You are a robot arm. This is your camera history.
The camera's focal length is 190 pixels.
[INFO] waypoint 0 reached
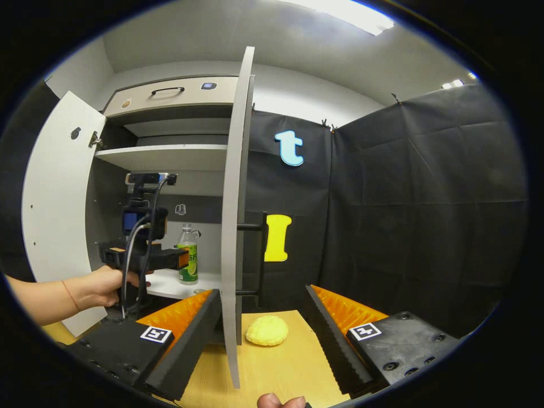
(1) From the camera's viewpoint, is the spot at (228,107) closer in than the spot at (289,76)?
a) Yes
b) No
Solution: a
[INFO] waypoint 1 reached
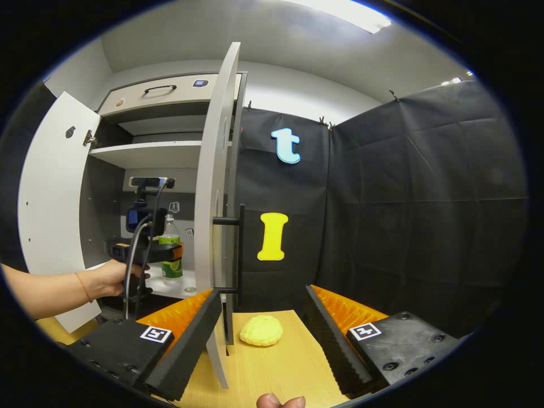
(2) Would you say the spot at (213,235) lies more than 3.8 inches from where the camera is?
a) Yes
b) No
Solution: a
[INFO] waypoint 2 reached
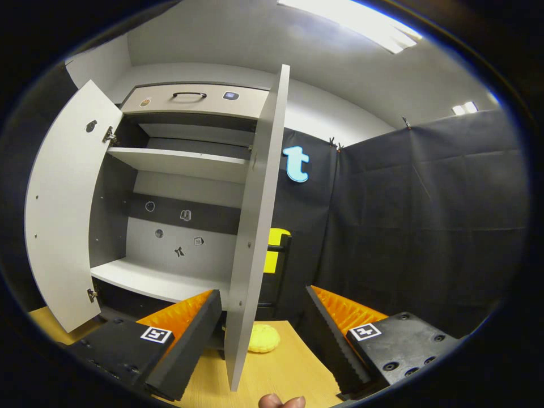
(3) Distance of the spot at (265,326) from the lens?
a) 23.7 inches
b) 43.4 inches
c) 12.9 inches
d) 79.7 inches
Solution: a
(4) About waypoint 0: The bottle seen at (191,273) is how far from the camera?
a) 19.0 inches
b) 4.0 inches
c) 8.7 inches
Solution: a
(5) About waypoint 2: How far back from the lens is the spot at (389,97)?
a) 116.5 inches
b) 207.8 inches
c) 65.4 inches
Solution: c
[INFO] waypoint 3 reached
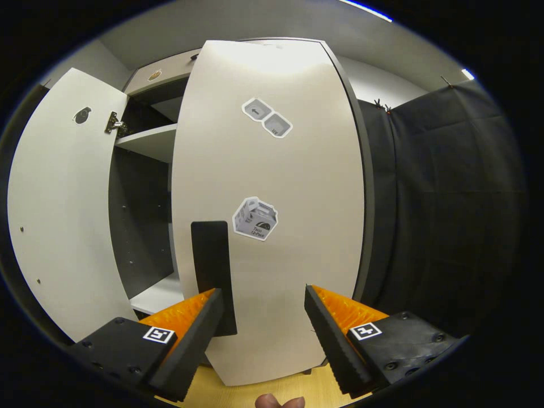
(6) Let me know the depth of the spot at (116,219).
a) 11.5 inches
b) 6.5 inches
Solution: a
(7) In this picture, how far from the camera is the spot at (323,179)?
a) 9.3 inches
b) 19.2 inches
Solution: a
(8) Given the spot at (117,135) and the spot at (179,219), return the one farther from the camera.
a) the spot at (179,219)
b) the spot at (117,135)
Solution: b
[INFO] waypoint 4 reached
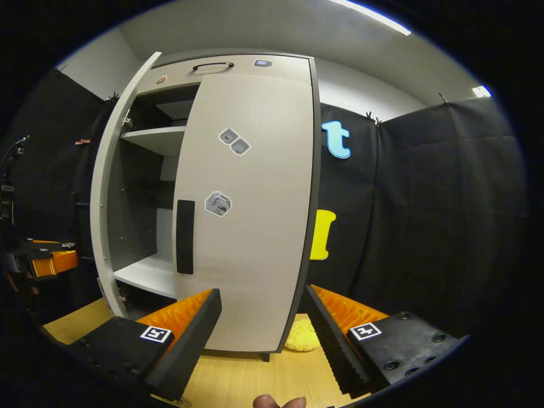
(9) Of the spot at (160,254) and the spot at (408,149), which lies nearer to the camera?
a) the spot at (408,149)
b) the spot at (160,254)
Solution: b
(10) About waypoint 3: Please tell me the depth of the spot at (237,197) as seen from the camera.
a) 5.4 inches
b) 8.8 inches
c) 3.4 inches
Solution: b
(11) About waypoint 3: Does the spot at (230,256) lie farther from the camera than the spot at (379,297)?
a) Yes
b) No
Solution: b
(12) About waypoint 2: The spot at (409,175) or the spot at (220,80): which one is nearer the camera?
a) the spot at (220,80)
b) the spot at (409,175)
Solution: b
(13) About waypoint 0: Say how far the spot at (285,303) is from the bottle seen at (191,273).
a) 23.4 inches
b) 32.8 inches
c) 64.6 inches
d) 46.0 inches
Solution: b
